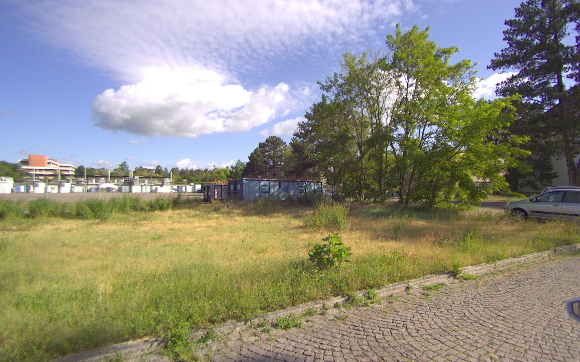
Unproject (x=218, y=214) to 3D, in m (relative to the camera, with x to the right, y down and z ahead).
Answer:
(-3.39, 1.38, 13.75)

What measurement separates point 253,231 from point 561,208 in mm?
12254

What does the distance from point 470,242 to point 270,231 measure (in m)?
5.41

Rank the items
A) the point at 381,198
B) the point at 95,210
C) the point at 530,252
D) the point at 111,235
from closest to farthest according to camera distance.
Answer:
the point at 530,252
the point at 111,235
the point at 95,210
the point at 381,198

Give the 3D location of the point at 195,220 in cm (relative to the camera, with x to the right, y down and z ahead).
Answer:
(-393, 146, 1209)

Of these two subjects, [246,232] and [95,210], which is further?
[95,210]

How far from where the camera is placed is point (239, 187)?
62.8 feet

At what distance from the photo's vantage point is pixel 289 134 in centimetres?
5709

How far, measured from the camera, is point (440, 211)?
13573mm

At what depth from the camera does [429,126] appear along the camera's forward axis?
1638 centimetres

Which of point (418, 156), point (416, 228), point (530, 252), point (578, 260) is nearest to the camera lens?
point (578, 260)

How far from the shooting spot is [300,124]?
59.6m

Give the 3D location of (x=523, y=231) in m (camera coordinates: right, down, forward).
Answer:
(6.42, 1.30, 8.26)

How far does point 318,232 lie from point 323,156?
1016 cm

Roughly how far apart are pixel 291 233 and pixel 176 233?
353 cm

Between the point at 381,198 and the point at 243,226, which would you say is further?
the point at 381,198

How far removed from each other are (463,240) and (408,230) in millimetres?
3014

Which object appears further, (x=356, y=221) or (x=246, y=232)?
(x=356, y=221)

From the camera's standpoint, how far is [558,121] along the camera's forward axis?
24112 millimetres

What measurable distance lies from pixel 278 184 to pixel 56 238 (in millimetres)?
13747

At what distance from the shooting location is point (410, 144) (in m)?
13.8

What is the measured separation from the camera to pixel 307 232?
30.3ft

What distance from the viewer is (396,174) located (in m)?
16.4
